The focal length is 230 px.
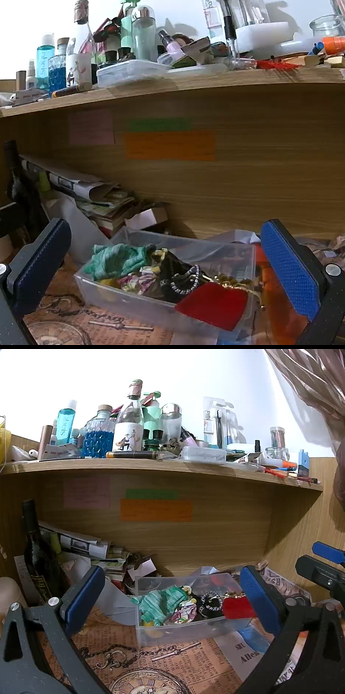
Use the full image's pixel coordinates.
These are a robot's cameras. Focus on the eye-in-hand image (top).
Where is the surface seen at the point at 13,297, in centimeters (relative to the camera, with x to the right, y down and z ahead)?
(-5.5, 4.5, 5.7)

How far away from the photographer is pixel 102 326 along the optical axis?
0.29m

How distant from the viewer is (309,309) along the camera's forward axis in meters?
0.06

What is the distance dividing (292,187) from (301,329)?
0.903 feet

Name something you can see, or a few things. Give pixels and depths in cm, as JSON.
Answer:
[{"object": "box", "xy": [134, 301], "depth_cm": 27.4}, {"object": "green scrunchie", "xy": [114, 260], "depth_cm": 32.1}, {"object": "red pouch", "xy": [213, 306], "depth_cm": 24.0}]

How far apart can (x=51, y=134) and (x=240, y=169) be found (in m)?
0.52

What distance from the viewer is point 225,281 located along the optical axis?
0.28 metres

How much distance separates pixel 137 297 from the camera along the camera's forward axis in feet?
0.89

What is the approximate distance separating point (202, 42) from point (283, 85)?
94mm

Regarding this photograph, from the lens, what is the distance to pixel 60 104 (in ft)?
0.93

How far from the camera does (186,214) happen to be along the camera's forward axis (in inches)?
20.29

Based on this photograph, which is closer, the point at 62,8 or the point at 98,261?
the point at 98,261

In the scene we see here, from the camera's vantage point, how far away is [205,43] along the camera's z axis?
0.616ft

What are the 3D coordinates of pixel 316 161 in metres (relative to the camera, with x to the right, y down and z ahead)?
(0.285, -0.016, 0.383)

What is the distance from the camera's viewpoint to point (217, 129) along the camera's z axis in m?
0.44

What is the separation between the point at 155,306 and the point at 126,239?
0.657 feet

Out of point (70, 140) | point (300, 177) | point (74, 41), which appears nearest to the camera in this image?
point (74, 41)

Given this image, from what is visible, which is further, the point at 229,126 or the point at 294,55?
the point at 229,126
